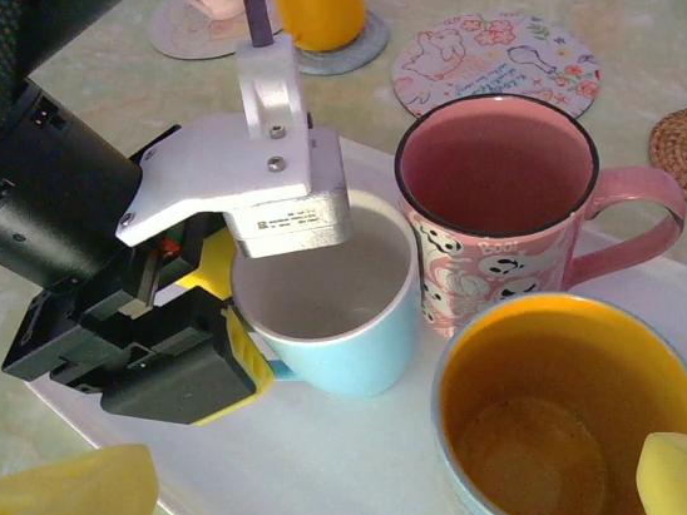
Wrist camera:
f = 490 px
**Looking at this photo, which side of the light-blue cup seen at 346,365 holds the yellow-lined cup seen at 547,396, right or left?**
Right

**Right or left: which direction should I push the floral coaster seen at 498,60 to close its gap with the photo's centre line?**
Left

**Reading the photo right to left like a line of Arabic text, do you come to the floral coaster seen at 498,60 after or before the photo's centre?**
Before

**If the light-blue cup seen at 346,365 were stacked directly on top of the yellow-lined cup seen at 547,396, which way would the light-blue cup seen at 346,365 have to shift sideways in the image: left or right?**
Right

